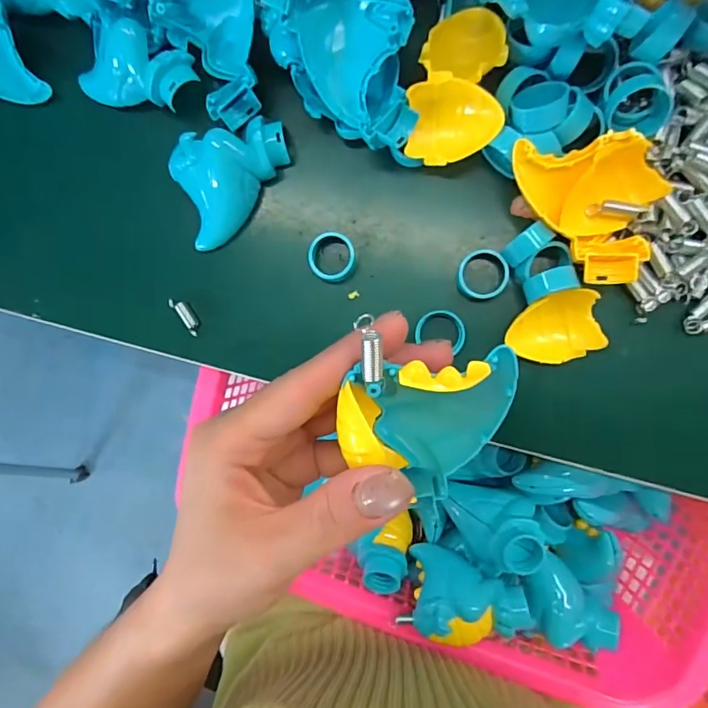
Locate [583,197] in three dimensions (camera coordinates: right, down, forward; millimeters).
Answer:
(108, -74, 239)

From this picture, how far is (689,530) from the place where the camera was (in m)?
0.322

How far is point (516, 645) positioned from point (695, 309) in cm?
23.7

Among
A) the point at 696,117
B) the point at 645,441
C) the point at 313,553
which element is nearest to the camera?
the point at 313,553

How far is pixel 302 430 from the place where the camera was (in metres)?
0.200

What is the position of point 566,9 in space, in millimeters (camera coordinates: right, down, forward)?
(94, -153, 228)

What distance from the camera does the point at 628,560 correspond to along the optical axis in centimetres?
35.8

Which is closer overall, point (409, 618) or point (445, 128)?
point (445, 128)

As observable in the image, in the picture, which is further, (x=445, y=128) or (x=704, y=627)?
(x=704, y=627)

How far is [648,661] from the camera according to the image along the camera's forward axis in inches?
12.24

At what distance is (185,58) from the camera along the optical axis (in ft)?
0.853

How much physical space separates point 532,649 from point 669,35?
349 mm

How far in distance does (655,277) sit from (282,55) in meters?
0.217

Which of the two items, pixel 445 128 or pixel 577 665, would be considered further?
pixel 577 665

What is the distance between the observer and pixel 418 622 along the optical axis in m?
0.300

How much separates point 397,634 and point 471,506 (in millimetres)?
98

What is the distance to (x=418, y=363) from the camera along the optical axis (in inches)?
6.46

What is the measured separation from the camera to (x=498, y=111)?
0.768ft

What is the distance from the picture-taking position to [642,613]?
1.102 ft

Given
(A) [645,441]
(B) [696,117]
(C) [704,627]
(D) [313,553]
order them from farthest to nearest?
(C) [704,627], (A) [645,441], (B) [696,117], (D) [313,553]

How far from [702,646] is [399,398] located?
0.263 meters

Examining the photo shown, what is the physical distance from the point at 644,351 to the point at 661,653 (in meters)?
0.201

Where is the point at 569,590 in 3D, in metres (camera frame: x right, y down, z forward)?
(0.138, 0.153, 0.317)
